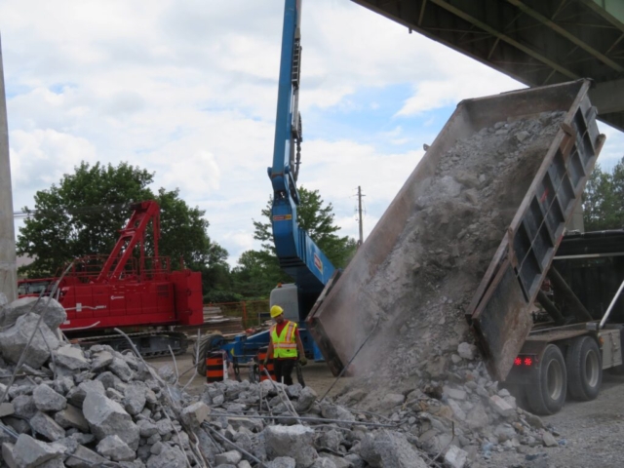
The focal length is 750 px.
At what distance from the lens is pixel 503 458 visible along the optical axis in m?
6.99

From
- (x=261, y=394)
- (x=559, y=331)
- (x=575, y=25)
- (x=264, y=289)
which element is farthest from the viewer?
(x=264, y=289)

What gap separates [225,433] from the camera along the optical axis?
5832mm

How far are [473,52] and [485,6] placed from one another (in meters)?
1.87

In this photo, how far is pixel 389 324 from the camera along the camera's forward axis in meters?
9.29

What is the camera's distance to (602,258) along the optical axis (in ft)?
38.0

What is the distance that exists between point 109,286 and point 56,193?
18.6 metres

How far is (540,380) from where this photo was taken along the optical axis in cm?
876

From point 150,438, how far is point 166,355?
583 inches

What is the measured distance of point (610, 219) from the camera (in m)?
53.4

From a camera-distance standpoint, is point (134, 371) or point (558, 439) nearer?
point (134, 371)

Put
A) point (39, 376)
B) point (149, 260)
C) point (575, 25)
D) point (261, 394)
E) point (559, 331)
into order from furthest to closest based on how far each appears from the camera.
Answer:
point (149, 260) → point (575, 25) → point (559, 331) → point (261, 394) → point (39, 376)

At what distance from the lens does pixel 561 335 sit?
373 inches

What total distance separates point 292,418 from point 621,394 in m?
6.10

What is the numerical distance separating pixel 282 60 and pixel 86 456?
839cm

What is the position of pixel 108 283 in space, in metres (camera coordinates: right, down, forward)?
(-4.77, 1.16, 17.67)

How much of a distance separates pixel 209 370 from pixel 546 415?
4.68 meters

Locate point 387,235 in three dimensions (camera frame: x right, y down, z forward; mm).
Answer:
(996, 19, 9922)

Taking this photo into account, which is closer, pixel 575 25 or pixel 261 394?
pixel 261 394

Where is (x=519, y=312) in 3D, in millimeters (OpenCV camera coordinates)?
(2333, 884, 8477)

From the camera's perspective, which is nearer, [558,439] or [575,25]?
[558,439]

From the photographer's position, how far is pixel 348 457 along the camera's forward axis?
19.7ft

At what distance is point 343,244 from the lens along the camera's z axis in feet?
113
